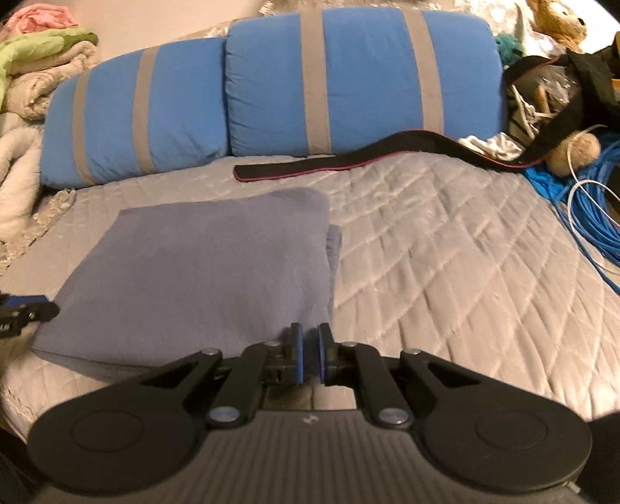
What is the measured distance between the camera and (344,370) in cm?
9.2

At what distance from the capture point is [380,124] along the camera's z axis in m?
0.48

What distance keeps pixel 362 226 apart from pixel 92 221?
0.50 m

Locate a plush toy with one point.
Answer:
(558, 19)

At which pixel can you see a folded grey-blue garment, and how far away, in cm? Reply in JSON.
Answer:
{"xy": [202, 271], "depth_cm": 18.2}

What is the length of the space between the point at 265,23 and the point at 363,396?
654mm

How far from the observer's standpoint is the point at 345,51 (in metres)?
0.43

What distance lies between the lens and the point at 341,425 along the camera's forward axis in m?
0.05

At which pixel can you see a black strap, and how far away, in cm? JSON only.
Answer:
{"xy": [348, 159], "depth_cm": 47.4}

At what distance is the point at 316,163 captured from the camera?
482 mm

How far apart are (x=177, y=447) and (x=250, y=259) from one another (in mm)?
147

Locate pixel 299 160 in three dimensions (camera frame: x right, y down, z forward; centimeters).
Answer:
(-1.5, -18.3, 49.5)

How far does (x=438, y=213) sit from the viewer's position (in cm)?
32.9

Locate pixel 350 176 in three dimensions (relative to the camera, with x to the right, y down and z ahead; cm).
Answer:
(6.9, -13.8, 44.7)

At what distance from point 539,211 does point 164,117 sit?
0.72 metres

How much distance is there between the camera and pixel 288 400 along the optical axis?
15.3cm

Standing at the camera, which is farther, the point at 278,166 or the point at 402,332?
the point at 278,166

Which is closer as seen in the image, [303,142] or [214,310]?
[214,310]

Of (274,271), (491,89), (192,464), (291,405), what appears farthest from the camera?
(491,89)

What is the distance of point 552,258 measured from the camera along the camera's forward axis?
0.24m
